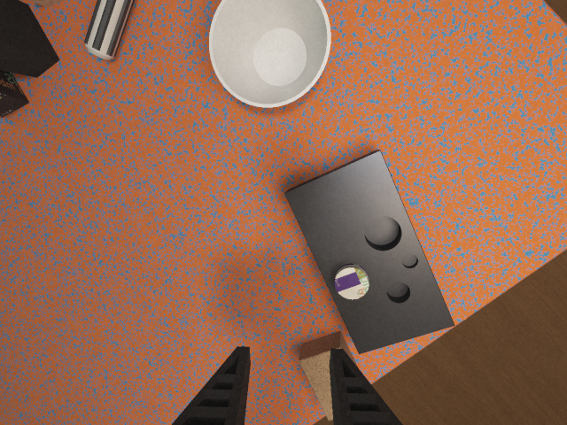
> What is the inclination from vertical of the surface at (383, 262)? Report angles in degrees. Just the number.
90
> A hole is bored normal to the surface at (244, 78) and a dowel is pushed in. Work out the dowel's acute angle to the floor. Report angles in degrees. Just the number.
26
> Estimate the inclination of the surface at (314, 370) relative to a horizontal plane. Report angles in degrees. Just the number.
0
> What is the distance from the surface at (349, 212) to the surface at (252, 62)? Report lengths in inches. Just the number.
6
